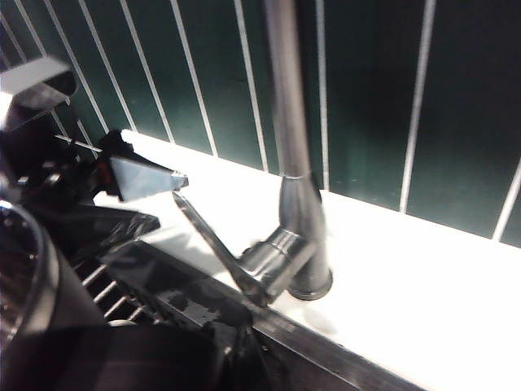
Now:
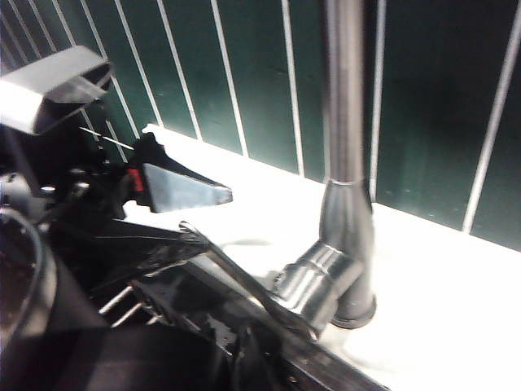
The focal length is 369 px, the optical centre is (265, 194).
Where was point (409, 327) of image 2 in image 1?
[361, 296]
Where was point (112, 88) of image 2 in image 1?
[84, 96]
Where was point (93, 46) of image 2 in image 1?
[64, 57]
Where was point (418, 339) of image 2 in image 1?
[367, 304]
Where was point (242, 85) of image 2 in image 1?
[208, 93]
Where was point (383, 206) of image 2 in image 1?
[334, 194]
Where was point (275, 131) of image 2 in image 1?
[240, 133]
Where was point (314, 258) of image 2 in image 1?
[275, 241]
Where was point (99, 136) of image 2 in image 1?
[73, 141]
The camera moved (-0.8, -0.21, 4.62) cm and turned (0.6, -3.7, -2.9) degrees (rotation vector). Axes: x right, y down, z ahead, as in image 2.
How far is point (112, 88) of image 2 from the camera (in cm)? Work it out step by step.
Same point in image 1: (84, 96)
Lens distortion: small
With the camera's turn undone = (84, 96) rotated by (-0.6, 3.7, 2.9) degrees = (118, 95)
Parallax in y = 95 - 88 = 7 px, too small to triangulate
Depth by eye ≈ 53.6 cm
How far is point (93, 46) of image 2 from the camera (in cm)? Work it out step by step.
Same point in image 1: (64, 57)
Lens distortion: small
With the camera's turn undone = (64, 57) rotated by (-0.6, 3.7, 2.9) degrees = (101, 57)
Parallax in y = 57 - 46 = 11 px
Pixels from centre = 57 - 194 = -137 px
Depth = (focal length × move down - pixels from centre × move ahead) / parallax = (369 × (-0.21) - (-137) × 4.62) / 11 = (-77.49 - (-632.94)) / 11 = 555.45 / 11 = 50.5 cm
